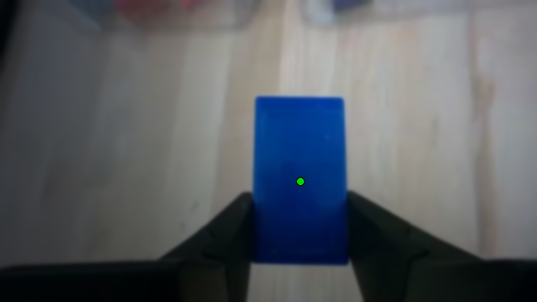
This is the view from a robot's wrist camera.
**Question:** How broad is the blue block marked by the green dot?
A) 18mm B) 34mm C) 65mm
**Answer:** B

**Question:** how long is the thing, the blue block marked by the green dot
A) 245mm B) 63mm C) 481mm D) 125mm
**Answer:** B

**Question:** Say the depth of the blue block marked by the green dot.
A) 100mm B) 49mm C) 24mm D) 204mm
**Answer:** A

